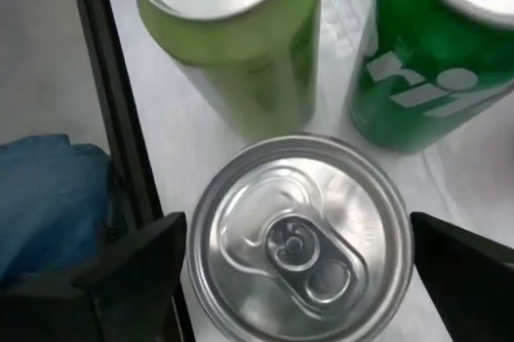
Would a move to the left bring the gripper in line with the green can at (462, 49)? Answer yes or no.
no
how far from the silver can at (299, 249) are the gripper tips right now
2.8 cm away.
